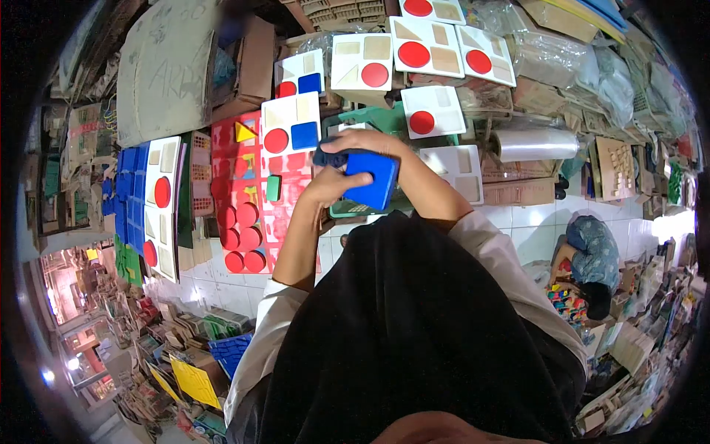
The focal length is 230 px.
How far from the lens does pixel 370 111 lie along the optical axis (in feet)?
2.708

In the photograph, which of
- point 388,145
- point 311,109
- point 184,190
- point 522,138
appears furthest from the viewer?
point 522,138

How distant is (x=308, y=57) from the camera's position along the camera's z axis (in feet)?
2.183

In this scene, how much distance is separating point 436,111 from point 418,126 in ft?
0.303

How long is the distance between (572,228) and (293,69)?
5.843ft

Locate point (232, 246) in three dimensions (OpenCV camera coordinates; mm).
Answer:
(-503, 84, 757)

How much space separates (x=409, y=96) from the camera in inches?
28.68

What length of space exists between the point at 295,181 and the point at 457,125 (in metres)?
0.595

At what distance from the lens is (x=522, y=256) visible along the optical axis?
1.328m

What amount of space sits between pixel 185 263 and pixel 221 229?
1.211 metres

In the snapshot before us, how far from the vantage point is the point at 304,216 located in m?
0.374

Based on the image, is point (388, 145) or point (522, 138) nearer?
point (388, 145)

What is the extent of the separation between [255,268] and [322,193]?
591 millimetres

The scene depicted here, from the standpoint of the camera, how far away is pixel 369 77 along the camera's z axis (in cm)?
61.0

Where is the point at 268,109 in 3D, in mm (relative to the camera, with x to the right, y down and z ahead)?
(-331, -393, 656)

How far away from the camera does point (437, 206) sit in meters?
0.343

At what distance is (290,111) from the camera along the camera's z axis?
2.170ft

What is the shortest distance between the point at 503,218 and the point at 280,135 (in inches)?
51.99

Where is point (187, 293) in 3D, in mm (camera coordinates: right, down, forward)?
(-2093, 804, 1979)

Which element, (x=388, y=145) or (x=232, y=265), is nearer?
(x=388, y=145)

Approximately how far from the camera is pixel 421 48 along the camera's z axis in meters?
0.476

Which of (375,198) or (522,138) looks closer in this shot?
(375,198)

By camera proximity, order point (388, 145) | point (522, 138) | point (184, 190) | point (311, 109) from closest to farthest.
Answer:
point (388, 145) → point (184, 190) → point (311, 109) → point (522, 138)
